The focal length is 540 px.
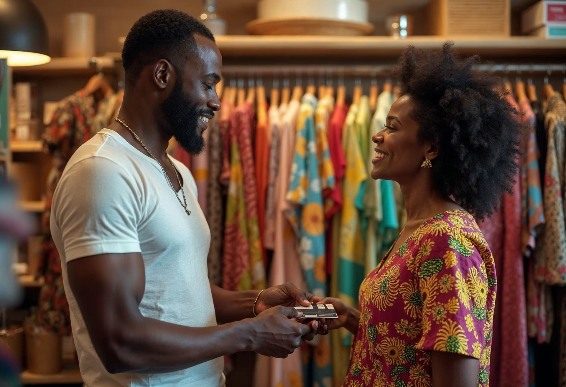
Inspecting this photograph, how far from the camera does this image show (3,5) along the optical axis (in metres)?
1.57

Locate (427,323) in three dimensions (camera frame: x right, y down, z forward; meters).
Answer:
(0.31, 0.28, 1.17)

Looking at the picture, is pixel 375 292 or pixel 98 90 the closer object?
pixel 375 292

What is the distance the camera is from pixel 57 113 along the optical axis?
2.59 meters

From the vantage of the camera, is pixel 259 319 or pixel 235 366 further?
pixel 235 366

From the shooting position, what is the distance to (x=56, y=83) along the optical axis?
308 centimetres

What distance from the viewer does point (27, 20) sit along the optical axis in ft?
5.42

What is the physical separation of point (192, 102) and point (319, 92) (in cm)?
150

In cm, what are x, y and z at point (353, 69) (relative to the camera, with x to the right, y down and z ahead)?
(35, -62, 272)

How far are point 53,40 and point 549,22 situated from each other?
266cm

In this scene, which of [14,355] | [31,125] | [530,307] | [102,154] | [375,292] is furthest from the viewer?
[31,125]

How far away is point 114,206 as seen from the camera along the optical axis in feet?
3.55

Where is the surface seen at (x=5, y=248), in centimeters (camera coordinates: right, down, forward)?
(-19, 4, 36)

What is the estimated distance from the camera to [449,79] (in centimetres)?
140

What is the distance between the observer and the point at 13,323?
2963 mm

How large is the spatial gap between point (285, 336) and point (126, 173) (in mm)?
541

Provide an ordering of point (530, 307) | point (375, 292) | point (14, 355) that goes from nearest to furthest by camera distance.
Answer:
point (14, 355)
point (375, 292)
point (530, 307)

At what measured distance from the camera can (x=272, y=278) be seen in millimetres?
2523

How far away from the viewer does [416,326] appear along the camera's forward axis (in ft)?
4.10

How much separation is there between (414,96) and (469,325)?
65cm

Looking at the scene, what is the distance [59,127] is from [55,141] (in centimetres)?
7

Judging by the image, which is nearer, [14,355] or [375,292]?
[14,355]

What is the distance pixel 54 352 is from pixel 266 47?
73.4 inches
